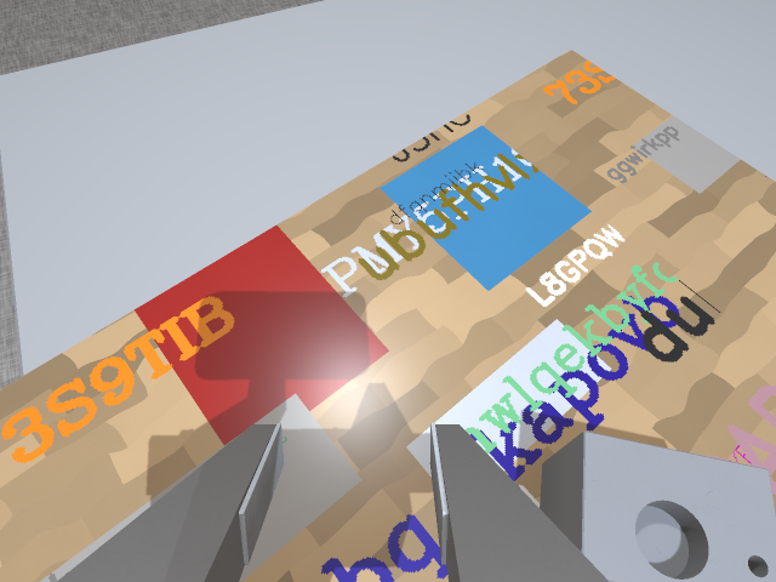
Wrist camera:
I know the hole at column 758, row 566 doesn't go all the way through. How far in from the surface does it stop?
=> 0.3 inches
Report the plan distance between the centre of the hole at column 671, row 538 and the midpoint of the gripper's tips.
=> 4.0 inches
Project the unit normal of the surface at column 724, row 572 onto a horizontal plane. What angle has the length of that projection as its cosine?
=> 90 deg
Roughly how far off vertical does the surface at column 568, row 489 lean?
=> 0 deg
